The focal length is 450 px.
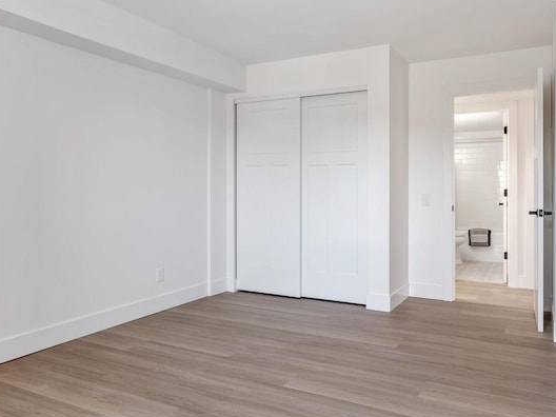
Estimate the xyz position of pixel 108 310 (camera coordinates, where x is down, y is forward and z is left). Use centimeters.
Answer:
(82, 369, 137)

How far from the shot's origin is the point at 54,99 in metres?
3.25

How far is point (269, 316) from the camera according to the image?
13.2 ft

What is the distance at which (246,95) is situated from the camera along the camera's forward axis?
4852mm

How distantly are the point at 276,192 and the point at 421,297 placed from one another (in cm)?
188

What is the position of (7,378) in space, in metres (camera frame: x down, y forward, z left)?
(1.00, 2.70, 1.59)

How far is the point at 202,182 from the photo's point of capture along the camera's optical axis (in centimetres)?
469

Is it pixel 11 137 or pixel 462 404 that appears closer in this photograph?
pixel 462 404

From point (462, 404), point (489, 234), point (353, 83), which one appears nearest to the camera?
point (462, 404)

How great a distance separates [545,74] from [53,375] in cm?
465

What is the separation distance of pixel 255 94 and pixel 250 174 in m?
0.86

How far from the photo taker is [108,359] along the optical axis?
2998mm

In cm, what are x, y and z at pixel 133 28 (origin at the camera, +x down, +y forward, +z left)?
(-138, 350, 111)

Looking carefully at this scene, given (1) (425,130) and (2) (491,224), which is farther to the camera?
(2) (491,224)

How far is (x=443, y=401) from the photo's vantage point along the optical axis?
7.69 feet

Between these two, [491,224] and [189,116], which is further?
[491,224]

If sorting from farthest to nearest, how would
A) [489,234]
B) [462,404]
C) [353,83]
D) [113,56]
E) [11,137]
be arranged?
[489,234] → [353,83] → [113,56] → [11,137] → [462,404]

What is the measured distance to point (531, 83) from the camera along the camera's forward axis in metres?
4.19

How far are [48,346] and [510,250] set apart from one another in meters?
4.75

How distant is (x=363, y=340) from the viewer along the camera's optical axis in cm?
333

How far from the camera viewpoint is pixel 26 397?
2.46 metres

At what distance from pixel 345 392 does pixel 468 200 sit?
6258mm

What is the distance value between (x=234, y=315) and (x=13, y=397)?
189 cm
